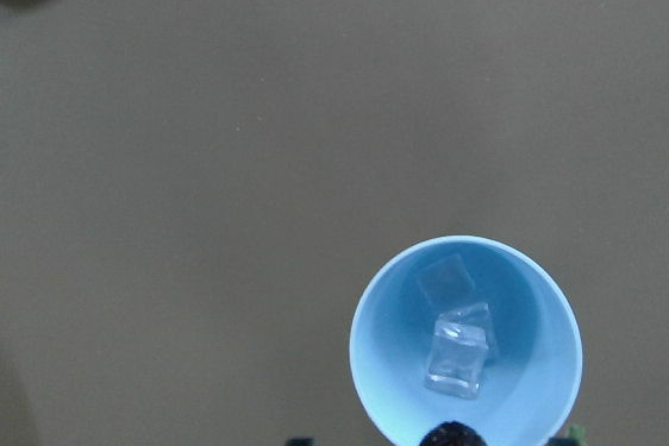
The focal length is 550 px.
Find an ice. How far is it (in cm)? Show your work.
Position in the image: (458, 345)
Opposite edges: (450, 394), (464, 325)
Size in pixels = √((464 - 450)² + (394 - 325)²) = 70 px
Real size ≈ 3.0 cm
Distance from the camera = focal length × real size / size in pixels = 550 × 3.0 / 70 = 23.6 cm
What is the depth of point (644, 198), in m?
0.255
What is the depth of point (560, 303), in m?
0.195
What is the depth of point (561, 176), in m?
0.261
